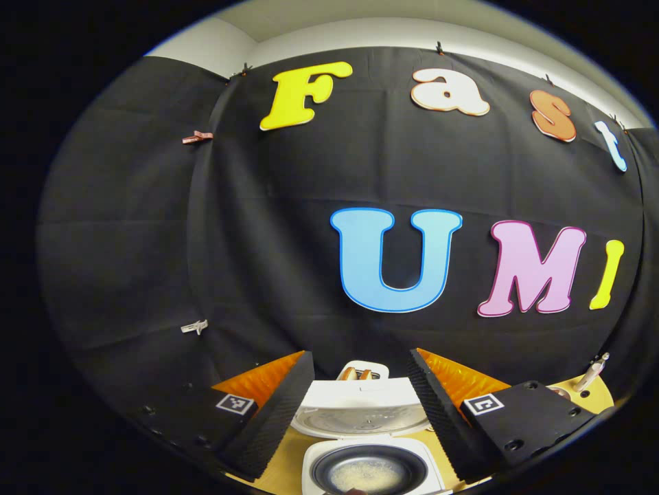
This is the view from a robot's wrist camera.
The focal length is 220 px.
What distance separates the spot at (432, 383) from the camera? Use mm.
86
What's the depth to the spot at (233, 226)? Use mm.
647
I'd like to know the distance between the spot at (233, 226) and the spot at (344, 112). Use mm.
517
Could you estimate how far the spot at (307, 149) is from the camera? Use mm.
569
